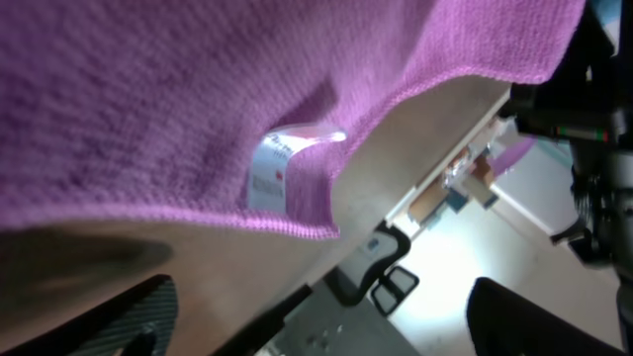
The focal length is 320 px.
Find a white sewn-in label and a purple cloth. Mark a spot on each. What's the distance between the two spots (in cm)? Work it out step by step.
White sewn-in label: at (287, 139), depth ≈ 9.1 cm
Purple cloth: at (150, 85), depth ≈ 4.8 cm
Gap in the image plane ≈ 1.7 cm
Depth gap = 9.1 - 4.8 = 4.3 cm
Straight-line distance = √(gap in the image plane² + depth gap²) = √(1.7² + 4.3²) = 4.6 cm
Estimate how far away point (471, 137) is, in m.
1.088
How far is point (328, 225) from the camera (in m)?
0.120
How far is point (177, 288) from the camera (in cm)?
13.0
